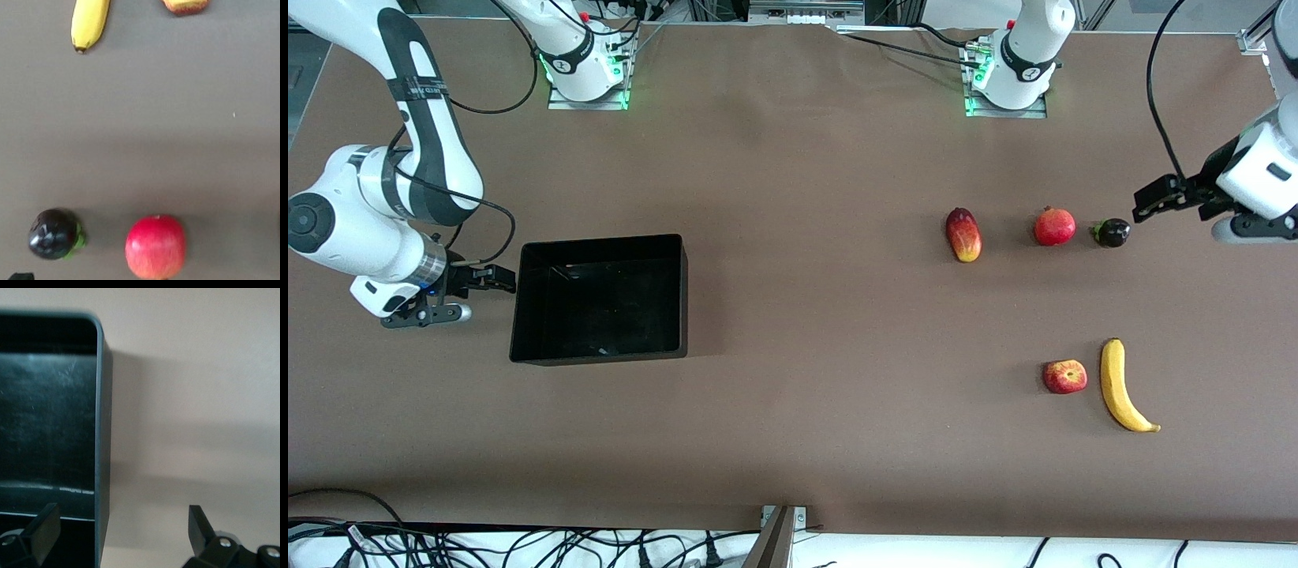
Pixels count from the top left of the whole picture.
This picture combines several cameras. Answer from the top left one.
Prompt: With the gripper opened to 10 cm, will the small dark fruit @ (55,233) fit between the fingers? Write 1 for yes and 0 for no.
Response: 1

